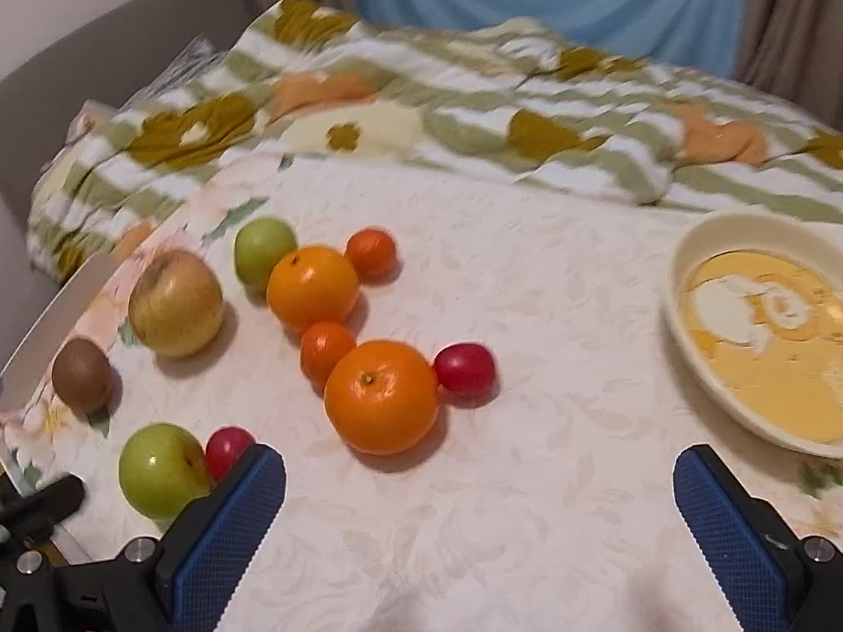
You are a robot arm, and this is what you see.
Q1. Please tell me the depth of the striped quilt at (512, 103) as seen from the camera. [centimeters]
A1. The striped quilt at (512, 103) is at a depth of 78.3 centimeters.

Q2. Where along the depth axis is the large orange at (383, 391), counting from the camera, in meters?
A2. In this image, the depth of the large orange at (383, 391) is roughly 0.210 meters.

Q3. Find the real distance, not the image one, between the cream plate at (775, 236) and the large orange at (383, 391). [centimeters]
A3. In the real scene, the cream plate at (775, 236) and the large orange at (383, 391) are separated by 30.4 centimeters, point to point.

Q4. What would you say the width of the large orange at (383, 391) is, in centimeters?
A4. The large orange at (383, 391) is roughly 5.6 centimeters across.

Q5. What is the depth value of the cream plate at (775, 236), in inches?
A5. The z-distance from the camera to the cream plate at (775, 236) is 11.8 inches.

